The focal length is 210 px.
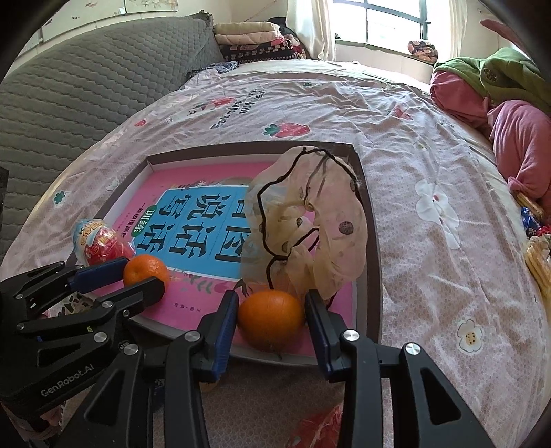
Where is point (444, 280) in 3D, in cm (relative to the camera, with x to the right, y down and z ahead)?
(14.8, 3.4, 13.7)

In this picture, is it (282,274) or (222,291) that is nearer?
(282,274)

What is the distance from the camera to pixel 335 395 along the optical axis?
101 millimetres

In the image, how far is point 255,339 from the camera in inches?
3.95

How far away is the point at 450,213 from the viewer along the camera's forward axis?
0.183 meters

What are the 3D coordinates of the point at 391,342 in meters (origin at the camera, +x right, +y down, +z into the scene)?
(0.081, 0.070, 0.117)

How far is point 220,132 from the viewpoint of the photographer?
13.25 inches

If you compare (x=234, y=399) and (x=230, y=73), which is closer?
(x=234, y=399)

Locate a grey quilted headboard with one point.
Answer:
(86, 96)

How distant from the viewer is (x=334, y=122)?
326 mm

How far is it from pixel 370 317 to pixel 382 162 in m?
0.218

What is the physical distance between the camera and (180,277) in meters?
0.163

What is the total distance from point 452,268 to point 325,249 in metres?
0.138

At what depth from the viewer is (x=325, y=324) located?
0.278ft

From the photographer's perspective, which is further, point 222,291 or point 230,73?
point 230,73

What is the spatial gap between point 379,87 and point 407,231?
0.609 m

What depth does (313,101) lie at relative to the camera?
1.295 ft

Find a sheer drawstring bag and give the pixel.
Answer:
(307, 224)

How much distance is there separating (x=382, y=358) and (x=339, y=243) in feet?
0.217
